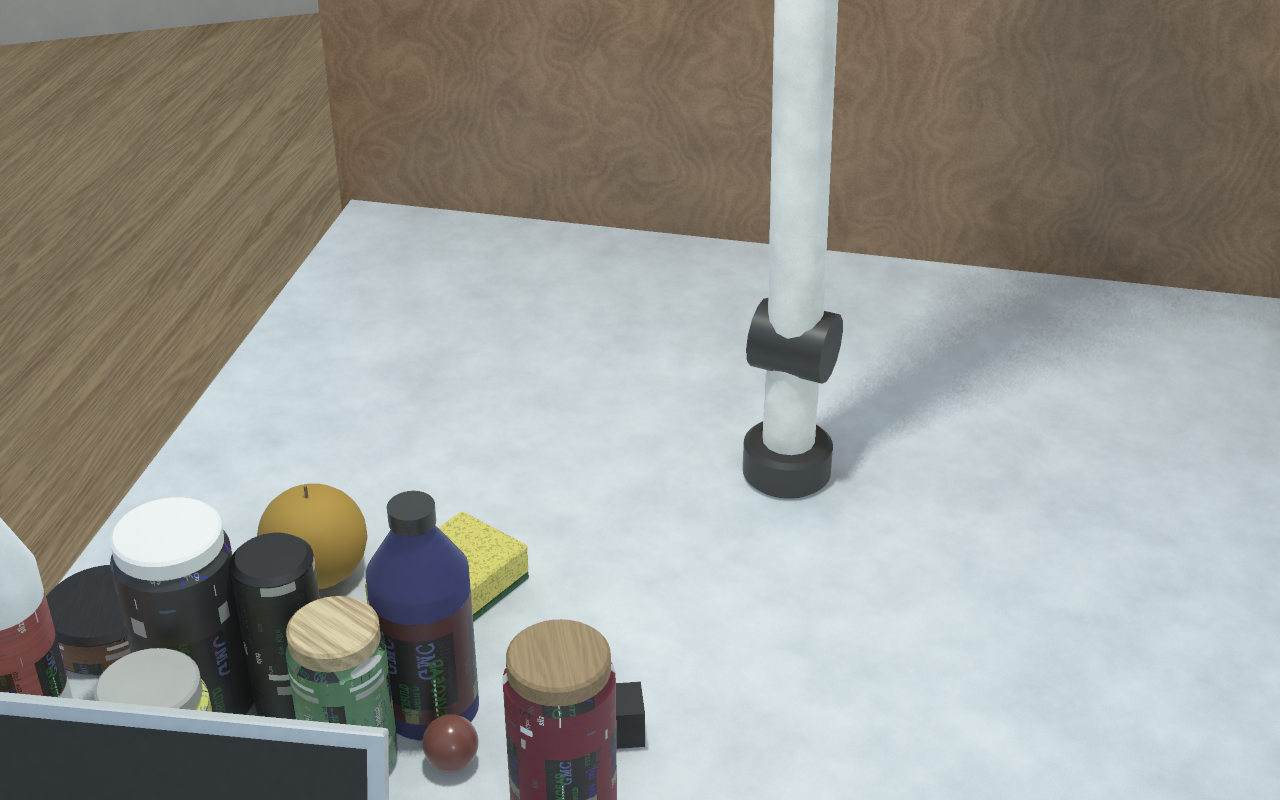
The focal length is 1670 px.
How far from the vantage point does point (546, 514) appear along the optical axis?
1309mm

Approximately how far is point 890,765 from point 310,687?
14.91 inches

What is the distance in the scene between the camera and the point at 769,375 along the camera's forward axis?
1.286 m

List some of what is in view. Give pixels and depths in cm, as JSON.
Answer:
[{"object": "ball", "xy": [450, 742], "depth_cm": 106.8}]

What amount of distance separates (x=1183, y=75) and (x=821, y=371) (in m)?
0.487

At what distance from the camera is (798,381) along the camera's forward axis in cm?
127.5

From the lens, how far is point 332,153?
351.9 centimetres

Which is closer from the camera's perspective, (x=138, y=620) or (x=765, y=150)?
(x=138, y=620)

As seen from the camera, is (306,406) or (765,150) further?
(765,150)

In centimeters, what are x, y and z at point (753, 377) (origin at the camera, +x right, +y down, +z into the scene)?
(10.0, -2.0, 146.7)

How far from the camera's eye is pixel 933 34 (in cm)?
150.3

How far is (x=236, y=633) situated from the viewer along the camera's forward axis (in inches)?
42.87

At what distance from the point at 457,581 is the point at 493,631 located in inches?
6.02

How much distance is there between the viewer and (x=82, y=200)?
3347 mm

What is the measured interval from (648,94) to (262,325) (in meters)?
0.425

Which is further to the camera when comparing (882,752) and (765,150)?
(765,150)

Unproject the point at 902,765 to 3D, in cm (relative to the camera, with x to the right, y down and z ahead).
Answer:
(17.2, 24.0, 109.4)

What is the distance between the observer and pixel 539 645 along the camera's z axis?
0.989m
